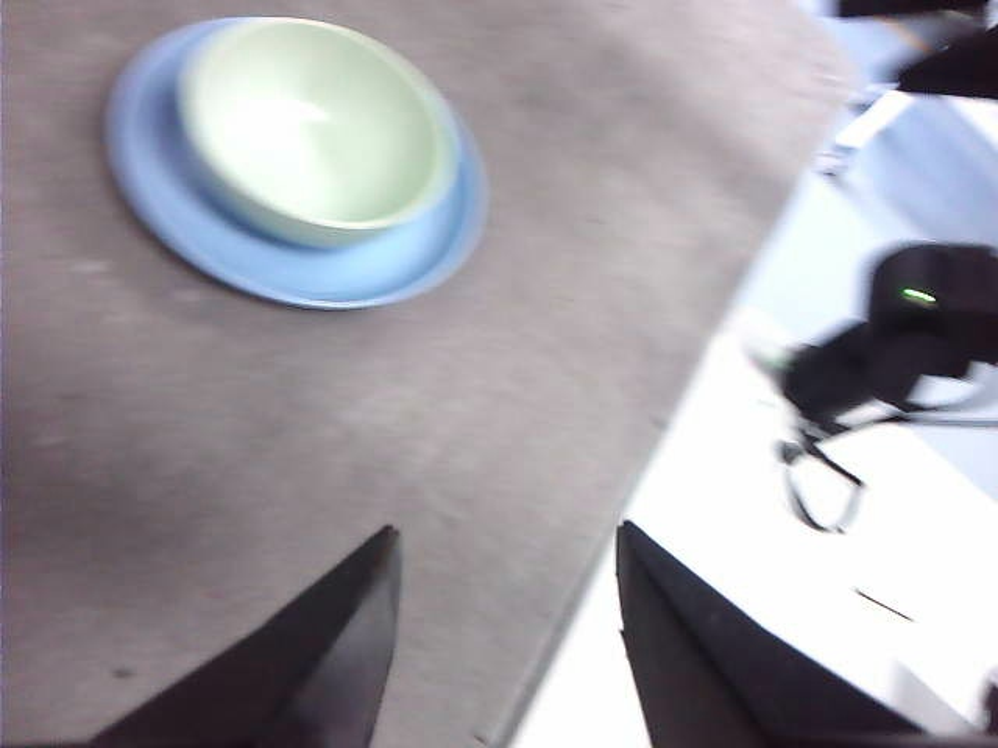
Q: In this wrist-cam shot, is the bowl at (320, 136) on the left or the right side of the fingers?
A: left
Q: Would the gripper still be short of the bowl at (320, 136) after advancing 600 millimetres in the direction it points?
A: no
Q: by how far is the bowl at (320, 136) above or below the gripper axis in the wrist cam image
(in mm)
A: up 56 millimetres
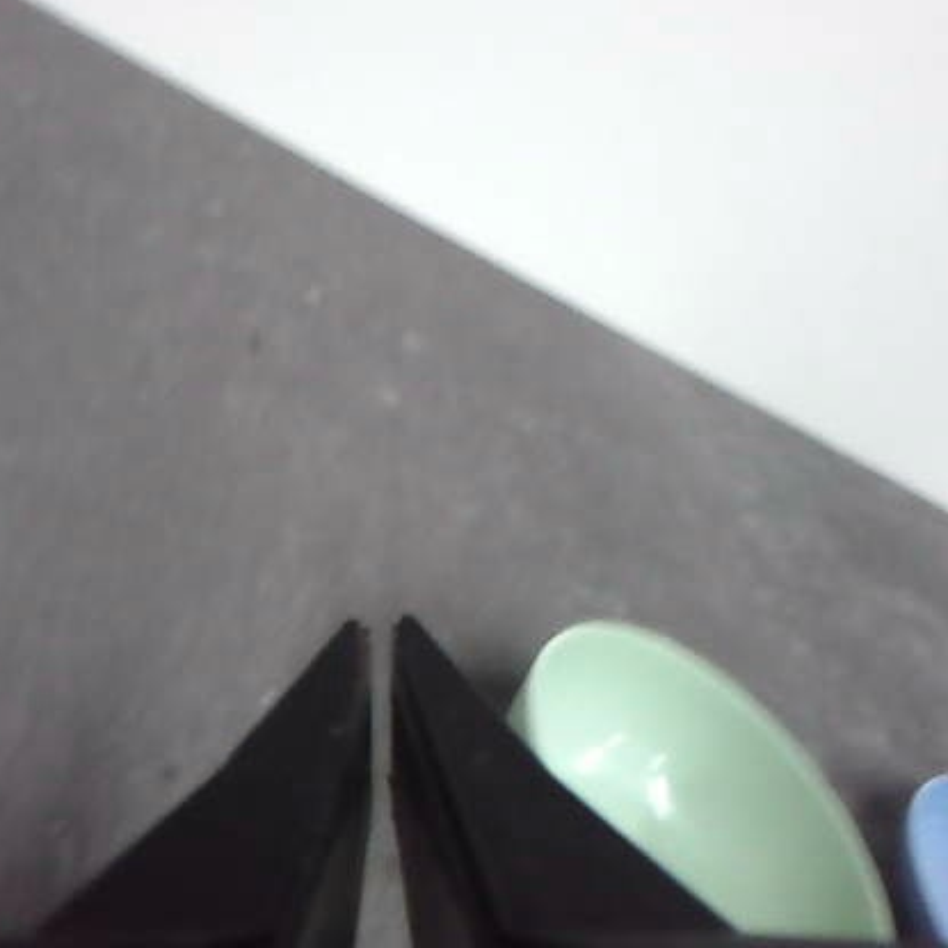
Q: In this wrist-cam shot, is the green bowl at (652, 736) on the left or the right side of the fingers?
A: right
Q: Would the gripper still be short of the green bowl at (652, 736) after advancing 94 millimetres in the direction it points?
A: yes
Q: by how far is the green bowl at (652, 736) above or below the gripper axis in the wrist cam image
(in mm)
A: down 176 millimetres
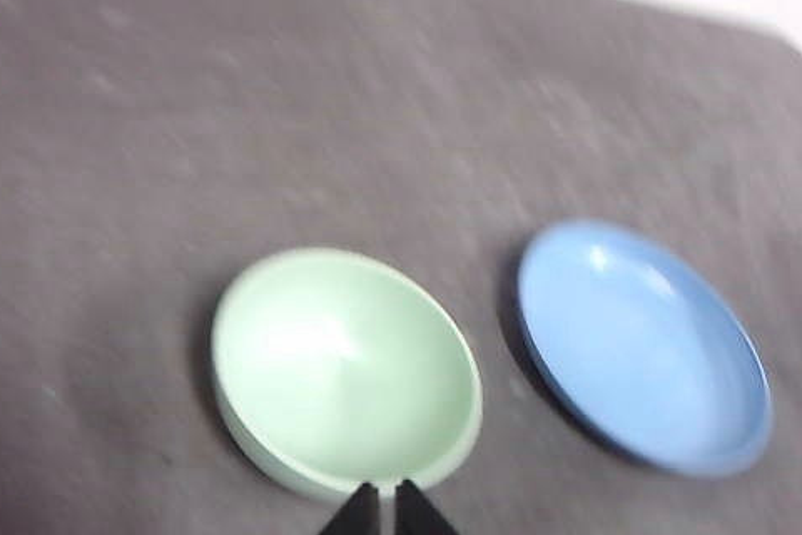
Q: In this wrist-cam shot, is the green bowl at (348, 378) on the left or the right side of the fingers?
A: left
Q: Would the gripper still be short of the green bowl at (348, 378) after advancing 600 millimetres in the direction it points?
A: no
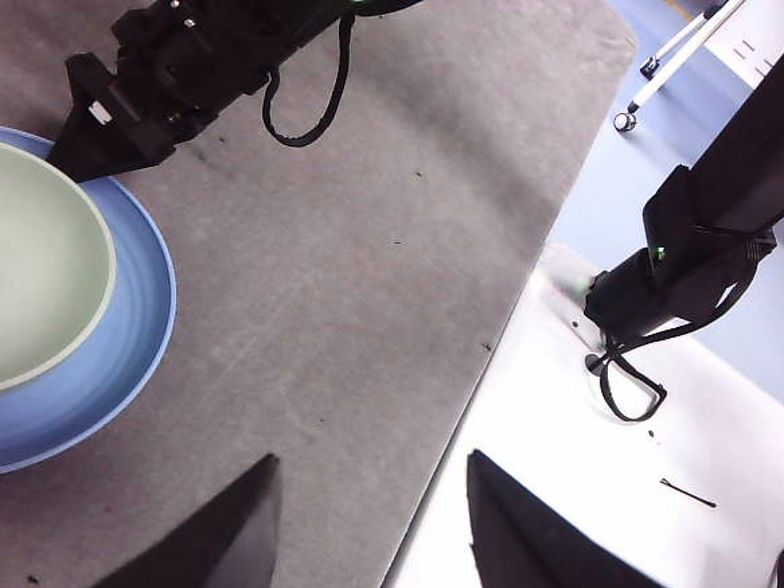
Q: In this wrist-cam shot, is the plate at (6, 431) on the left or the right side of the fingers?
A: left
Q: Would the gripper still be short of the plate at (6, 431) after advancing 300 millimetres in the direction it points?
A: no
